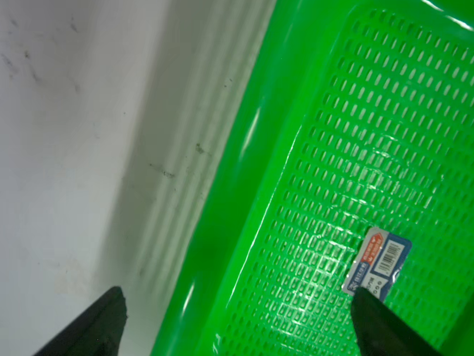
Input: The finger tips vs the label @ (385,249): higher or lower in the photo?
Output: The finger tips are lower in the photo.
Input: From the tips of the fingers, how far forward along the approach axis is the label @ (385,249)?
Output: Still 7.7 cm.
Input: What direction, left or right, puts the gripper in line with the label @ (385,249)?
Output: Right, that's it.
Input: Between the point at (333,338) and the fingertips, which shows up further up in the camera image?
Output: The fingertips are further up in the camera image.
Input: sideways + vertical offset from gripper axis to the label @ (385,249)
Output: Move the gripper 11.4 cm to the right and 5.1 cm down.
